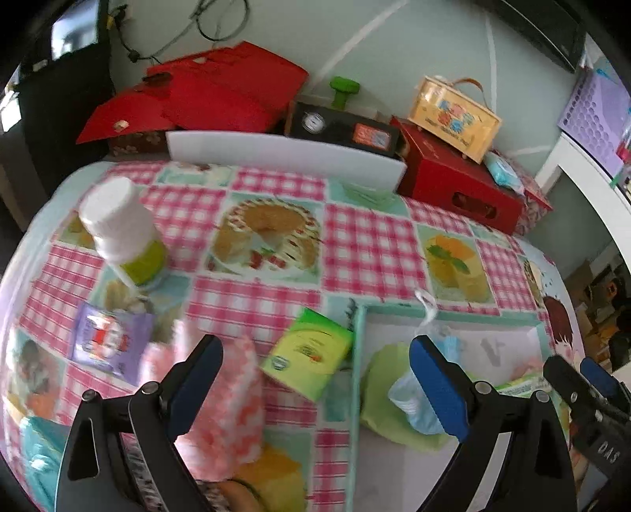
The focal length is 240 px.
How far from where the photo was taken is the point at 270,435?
0.148m

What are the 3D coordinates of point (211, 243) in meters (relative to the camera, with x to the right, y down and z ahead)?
(-0.107, -0.029, 0.236)

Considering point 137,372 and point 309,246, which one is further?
point 309,246

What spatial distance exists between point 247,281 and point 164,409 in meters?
0.165

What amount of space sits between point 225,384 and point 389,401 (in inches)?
4.60

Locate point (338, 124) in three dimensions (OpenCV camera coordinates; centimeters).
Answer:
(3.5, -21.9, 31.3)

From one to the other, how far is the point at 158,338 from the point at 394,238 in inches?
10.93

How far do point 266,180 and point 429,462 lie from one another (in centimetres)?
36.6

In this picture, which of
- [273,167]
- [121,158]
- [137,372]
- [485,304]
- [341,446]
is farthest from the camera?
[121,158]

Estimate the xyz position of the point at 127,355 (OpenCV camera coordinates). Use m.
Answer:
(-0.140, 0.064, 0.133)

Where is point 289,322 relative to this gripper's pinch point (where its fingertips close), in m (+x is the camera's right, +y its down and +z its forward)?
(-0.022, 0.010, 0.074)

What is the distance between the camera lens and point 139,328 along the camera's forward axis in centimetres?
15.1

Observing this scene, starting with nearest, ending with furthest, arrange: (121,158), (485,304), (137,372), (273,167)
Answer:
(137,372)
(485,304)
(273,167)
(121,158)

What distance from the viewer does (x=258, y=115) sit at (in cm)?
29.8

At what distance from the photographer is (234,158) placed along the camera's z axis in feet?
1.128

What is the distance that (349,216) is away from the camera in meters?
0.290

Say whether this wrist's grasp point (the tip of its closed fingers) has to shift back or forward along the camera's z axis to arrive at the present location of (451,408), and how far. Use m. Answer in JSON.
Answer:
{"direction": "back", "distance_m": 0.065}

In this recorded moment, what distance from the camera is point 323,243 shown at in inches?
10.24

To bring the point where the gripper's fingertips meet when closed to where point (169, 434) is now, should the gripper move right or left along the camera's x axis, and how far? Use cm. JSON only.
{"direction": "left", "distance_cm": 4.4}

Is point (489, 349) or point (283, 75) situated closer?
point (489, 349)

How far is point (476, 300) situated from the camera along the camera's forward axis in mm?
256

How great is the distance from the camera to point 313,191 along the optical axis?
0.992 feet

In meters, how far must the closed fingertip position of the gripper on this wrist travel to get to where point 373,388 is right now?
0.076

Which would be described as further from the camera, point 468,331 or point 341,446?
point 468,331

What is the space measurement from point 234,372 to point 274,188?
0.746 feet

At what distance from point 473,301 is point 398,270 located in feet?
0.371

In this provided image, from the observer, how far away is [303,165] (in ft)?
1.155
